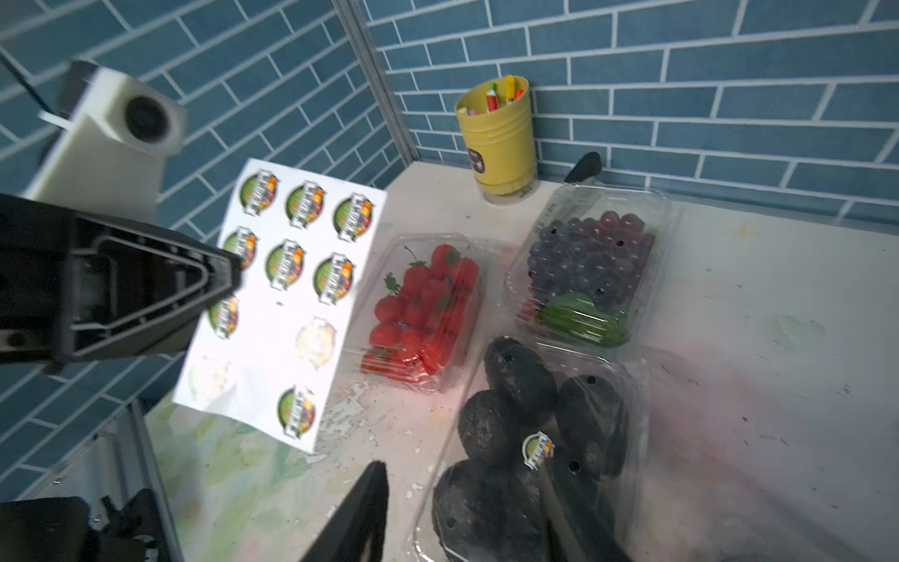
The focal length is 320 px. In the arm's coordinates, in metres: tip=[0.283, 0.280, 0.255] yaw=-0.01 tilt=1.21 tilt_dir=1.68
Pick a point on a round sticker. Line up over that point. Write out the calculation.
Round sticker: pixel (537, 450)
Spot straight below the gripper: (530, 543)
Gap right in the image ≈ 0.015 m
Gap up in the image ≈ 0.053 m
Image right, in the arm's axes = (cos(yaw), sin(yaw)) = (cos(-0.01), sin(-0.01)) = (1.000, -0.010)
Image up, in the arm's axes = (-sin(yaw), cos(yaw)) = (0.010, 1.000)
Move = gap right × image right + gap up × image up = 0.015 × (1.000, -0.010) + 0.053 × (0.010, 1.000) = (0.016, 0.053) m
New position = tip + move = (0.283, 0.280) + (0.016, 0.053) = (0.299, 0.333) m
Length of the move = √(0.016² + 0.053²) = 0.055 m
Lined up before the move (within 0.02 m)? 0.055 ≥ 0.02, so no
